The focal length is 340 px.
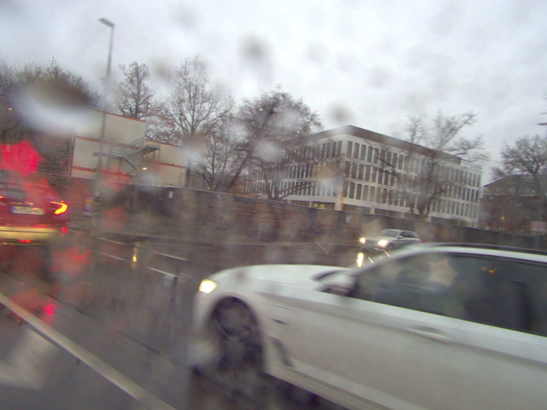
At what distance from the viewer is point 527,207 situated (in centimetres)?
5822

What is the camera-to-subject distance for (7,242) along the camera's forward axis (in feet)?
20.2

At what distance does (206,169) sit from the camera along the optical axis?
205 feet

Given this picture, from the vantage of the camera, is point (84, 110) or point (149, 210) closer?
point (149, 210)

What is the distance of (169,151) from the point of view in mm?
48654

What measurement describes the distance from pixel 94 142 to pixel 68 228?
2953 centimetres

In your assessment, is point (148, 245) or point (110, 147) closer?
point (148, 245)

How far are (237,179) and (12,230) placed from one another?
1582cm

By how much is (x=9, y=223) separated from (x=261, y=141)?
741 inches

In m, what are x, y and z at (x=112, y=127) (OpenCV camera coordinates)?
(-15.85, -7.37, 33.61)

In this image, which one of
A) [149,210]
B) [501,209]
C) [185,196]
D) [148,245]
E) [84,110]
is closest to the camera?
[148,245]

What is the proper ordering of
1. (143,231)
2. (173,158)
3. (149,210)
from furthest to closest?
(173,158)
(149,210)
(143,231)

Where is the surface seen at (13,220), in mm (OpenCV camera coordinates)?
(-4751, 284, 6194)

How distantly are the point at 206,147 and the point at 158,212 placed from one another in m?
35.4

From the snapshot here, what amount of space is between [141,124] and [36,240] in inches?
1226

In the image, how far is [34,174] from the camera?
24762 millimetres

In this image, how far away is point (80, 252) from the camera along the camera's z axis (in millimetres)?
6313

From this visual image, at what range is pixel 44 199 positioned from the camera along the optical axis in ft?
21.5

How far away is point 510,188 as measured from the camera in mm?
45043

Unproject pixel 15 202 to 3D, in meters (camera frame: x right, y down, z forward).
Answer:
(-4.73, -0.04, 6.24)

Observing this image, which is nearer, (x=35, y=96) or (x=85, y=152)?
(x=85, y=152)

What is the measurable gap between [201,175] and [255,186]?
3691 centimetres

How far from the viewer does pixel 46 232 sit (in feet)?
21.5
